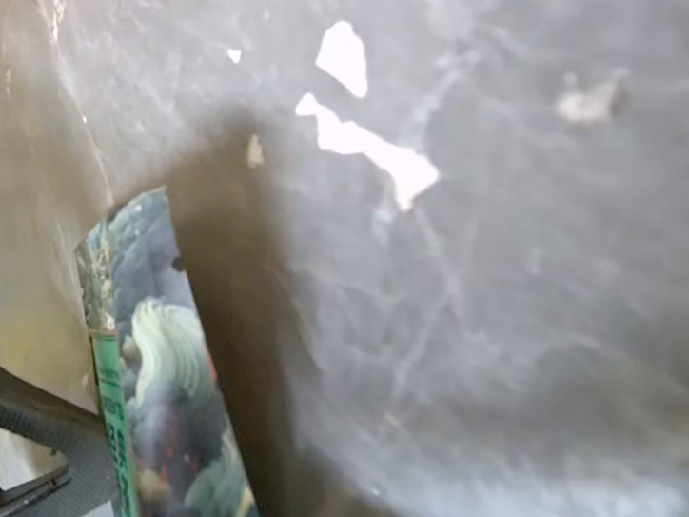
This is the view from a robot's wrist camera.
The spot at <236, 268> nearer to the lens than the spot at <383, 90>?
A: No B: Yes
A: No
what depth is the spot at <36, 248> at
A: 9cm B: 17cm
B: 17cm
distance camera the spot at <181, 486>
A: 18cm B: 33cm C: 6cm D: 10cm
D: 10cm
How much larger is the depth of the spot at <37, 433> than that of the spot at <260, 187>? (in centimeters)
4cm
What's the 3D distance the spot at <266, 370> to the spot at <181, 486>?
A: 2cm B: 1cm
A: 2cm
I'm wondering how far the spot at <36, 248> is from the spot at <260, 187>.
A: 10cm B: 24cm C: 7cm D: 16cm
A: 10cm
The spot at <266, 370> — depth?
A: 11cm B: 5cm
A: 11cm
